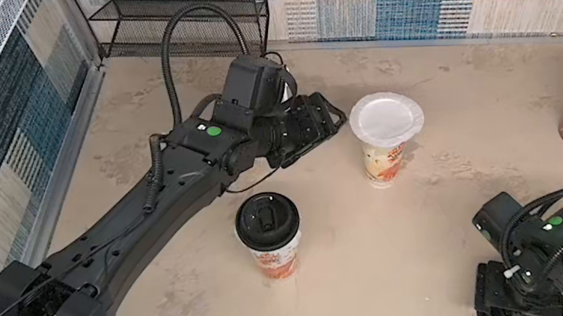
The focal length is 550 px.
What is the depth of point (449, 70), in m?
1.193
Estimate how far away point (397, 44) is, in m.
1.262
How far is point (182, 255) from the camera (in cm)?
93.0
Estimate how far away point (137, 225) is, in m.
0.497
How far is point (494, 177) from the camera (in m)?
1.019
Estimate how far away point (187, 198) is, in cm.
54.2
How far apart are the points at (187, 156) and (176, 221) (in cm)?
7.0
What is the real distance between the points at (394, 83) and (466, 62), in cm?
17.3
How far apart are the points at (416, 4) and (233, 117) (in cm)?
67.5
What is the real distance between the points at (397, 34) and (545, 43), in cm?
34.1
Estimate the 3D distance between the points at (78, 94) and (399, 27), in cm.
72.7
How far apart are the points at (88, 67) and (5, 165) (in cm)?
37.2
